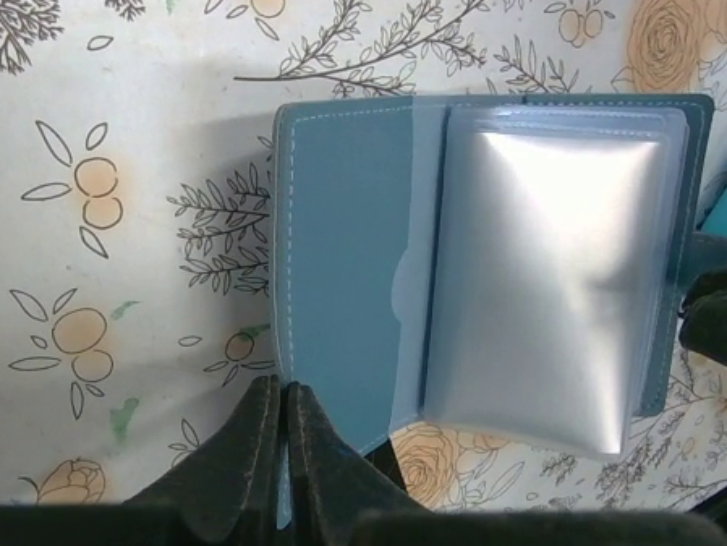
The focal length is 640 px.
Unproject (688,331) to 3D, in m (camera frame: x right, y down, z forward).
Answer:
(0.078, 0.014, 0.161)

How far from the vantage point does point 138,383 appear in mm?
157

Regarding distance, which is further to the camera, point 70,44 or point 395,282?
point 395,282

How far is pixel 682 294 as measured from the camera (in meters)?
0.202

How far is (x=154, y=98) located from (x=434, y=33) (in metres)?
0.081

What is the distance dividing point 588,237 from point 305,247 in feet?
0.264

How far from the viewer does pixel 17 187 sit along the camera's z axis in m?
0.131

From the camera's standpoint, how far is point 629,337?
0.606ft

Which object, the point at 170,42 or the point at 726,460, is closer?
the point at 170,42

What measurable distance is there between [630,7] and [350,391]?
0.155 meters

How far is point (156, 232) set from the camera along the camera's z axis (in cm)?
15.0

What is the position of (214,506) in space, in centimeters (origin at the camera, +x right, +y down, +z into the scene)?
(-1.8, 2.8, 7.3)

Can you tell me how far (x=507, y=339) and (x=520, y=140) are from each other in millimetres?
55

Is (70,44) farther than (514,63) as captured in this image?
No

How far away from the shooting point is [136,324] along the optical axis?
0.153 meters

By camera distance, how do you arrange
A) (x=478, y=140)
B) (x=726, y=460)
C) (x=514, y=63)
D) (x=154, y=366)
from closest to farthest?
(x=154, y=366), (x=478, y=140), (x=514, y=63), (x=726, y=460)

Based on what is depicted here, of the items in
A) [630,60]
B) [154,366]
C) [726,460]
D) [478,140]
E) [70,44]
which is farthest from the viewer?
[726,460]

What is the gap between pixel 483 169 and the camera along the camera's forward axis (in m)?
0.179

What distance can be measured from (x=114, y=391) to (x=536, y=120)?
13.1 centimetres

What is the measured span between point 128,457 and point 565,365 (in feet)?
0.403

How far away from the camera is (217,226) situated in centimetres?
15.9

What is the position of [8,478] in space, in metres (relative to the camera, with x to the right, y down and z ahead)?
(-0.087, 0.050, 0.144)

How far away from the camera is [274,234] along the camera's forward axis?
5.29 inches
